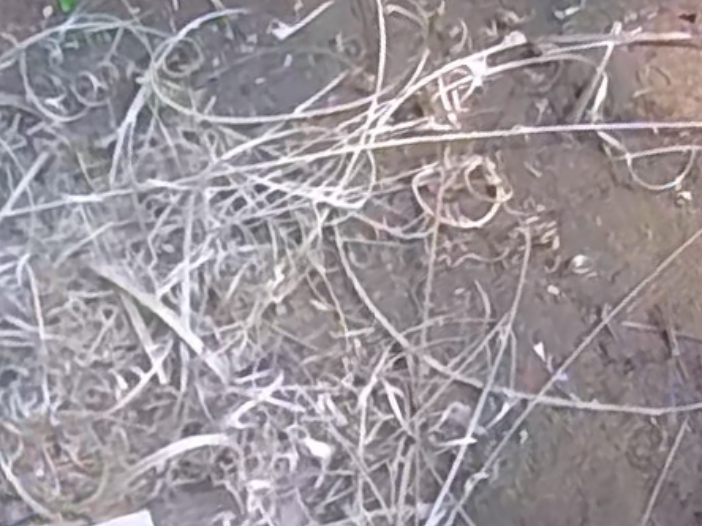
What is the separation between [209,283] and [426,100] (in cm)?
20.3

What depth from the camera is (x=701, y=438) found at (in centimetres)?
59.0

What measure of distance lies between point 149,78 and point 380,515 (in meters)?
0.36

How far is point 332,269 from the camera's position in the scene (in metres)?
0.65

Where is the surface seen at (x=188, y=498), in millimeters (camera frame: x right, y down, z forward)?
(-93, 139, 588)

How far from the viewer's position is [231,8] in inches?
29.33

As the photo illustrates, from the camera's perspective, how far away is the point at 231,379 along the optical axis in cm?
59.8

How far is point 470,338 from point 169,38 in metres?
0.32

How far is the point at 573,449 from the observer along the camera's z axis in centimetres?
59.3

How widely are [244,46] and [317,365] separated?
25.8 cm

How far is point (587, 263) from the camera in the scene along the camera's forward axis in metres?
0.64

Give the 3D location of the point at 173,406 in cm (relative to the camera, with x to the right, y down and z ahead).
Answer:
(-10.8, 8.9, 61.7)

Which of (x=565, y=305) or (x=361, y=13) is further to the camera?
(x=361, y=13)

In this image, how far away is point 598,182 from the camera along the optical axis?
0.65 meters

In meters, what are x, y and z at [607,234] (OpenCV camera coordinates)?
(0.175, -0.019, 0.642)

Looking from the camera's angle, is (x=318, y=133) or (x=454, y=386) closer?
(x=454, y=386)

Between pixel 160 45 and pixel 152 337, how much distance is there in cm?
23.1

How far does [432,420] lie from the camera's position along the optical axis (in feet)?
1.98

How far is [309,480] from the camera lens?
1.968ft

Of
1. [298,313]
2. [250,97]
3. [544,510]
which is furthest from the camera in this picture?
[250,97]

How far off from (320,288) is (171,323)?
0.10 meters

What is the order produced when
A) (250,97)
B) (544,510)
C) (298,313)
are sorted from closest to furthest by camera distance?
1. (544,510)
2. (298,313)
3. (250,97)

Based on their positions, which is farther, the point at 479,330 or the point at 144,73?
the point at 144,73
